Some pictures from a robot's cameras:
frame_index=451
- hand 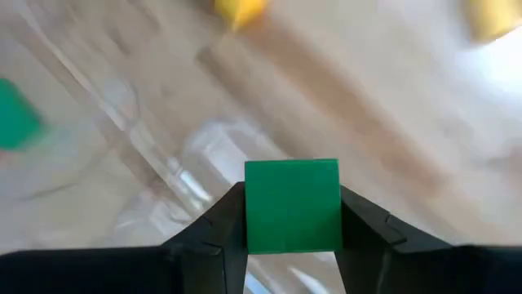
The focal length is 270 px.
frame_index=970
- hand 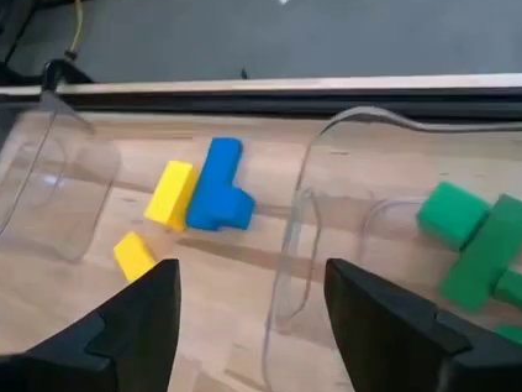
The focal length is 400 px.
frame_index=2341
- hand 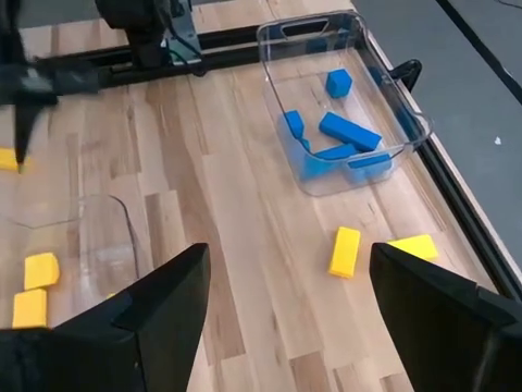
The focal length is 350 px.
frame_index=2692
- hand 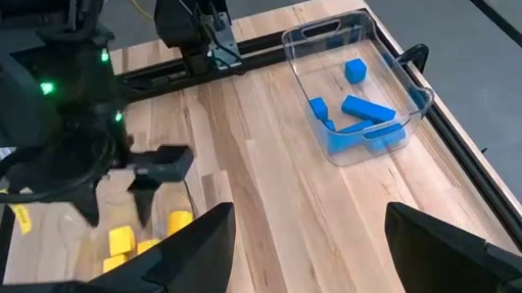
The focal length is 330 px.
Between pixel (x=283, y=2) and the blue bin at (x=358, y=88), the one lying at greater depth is pixel (x=283, y=2).
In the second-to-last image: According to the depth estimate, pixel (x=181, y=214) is nineteen inches from the camera.
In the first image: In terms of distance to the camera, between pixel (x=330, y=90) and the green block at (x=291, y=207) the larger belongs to pixel (x=330, y=90).
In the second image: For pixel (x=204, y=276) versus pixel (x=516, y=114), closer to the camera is pixel (x=516, y=114).
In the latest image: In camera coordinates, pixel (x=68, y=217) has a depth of twenty-two inches.
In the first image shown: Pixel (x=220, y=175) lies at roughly nine inches from the camera.
